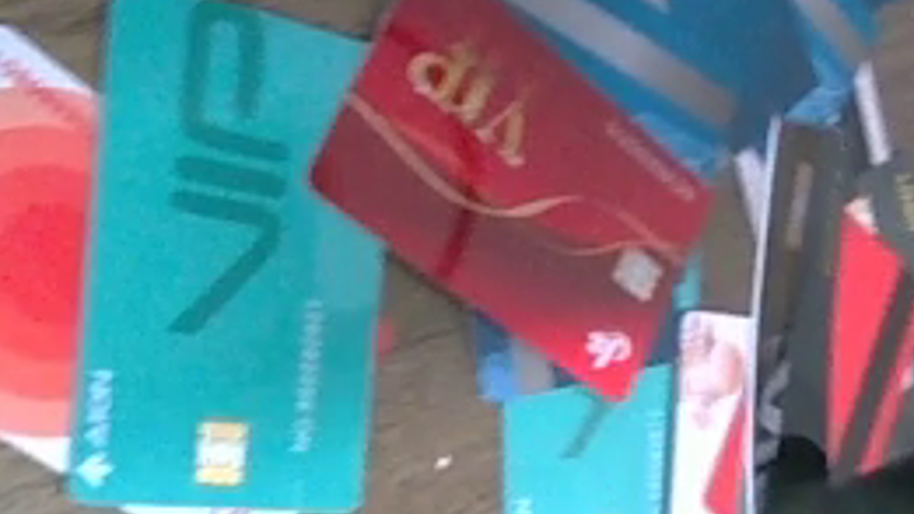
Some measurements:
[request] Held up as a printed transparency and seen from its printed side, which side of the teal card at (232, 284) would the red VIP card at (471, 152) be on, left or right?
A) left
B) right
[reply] B) right
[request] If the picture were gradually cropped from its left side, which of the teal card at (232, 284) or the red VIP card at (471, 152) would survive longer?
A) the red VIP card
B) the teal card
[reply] A) the red VIP card
